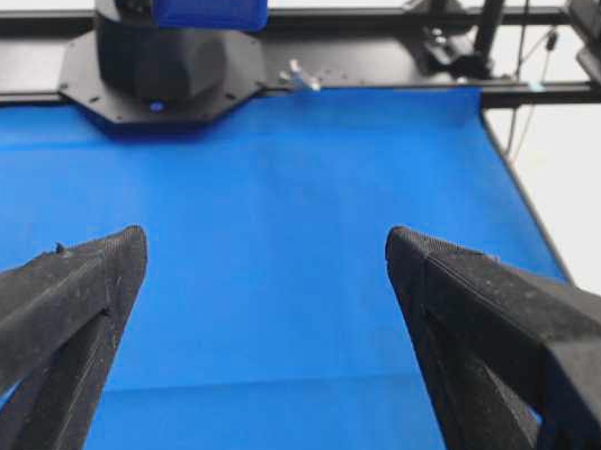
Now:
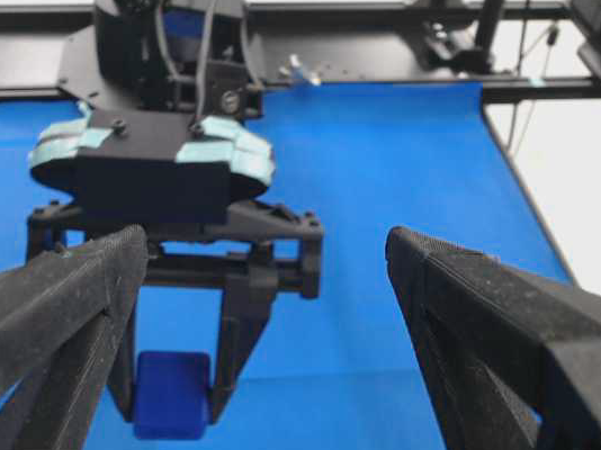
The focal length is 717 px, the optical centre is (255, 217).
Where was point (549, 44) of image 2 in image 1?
[548, 49]
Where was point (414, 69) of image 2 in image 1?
[414, 74]
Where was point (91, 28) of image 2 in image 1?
[92, 34]
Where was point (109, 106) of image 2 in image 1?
[111, 111]
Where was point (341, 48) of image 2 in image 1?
[341, 54]
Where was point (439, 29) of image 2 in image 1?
[438, 34]
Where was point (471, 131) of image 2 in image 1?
[469, 136]
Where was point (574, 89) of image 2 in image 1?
[573, 94]
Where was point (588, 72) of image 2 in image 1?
[586, 77]
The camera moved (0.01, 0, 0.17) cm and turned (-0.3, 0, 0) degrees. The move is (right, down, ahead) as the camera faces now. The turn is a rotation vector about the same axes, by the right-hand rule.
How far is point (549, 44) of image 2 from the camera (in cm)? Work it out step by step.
In image 1: (548, 49)
Lens distortion: small
With the camera's turn undone = (548, 49) rotated by (0.3, 0, 0) degrees = (548, 45)
Disparity in x = 548 - 549 = -1 px, too small to triangulate
Depth by eye ~ 82.4 cm
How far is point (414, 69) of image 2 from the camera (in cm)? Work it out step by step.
In image 1: (414, 74)
Lens distortion: small
With the camera's turn undone = (414, 74) rotated by (0.3, 0, 0) degrees = (414, 70)
Disparity in y = 70 - 69 = 1 px, too small to triangulate
Depth by eye ~ 78.7 cm
